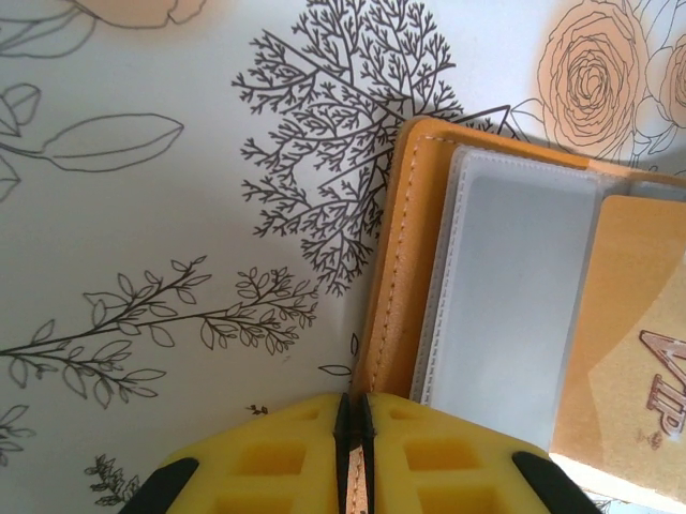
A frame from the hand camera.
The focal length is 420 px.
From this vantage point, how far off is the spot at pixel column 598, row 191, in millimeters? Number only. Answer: 106
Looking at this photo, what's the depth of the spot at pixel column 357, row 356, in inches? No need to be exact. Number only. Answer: 4
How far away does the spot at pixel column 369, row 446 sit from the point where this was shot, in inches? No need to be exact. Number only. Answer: 3
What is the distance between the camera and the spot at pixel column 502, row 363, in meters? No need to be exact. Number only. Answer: 0.10
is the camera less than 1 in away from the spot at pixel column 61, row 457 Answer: No.
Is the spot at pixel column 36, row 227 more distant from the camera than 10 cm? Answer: No.
